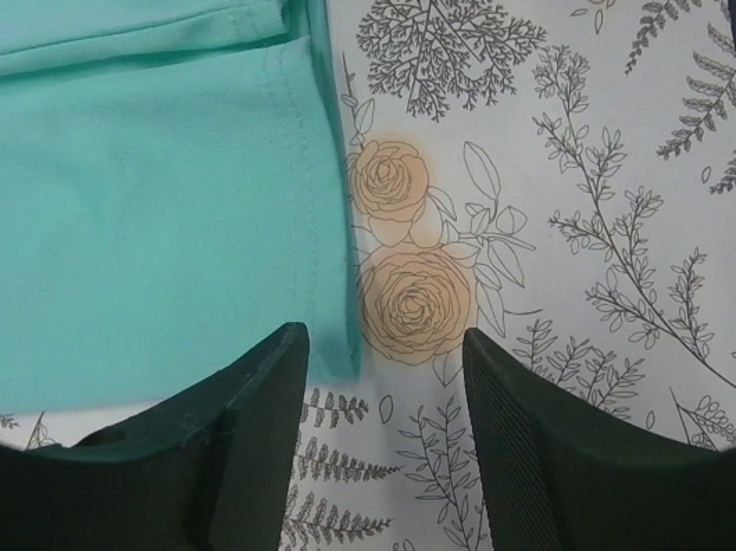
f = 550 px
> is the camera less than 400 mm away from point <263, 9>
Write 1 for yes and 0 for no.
1
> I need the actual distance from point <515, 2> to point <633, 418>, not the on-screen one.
139 mm.
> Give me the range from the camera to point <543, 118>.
173 mm.
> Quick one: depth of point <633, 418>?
170 mm.
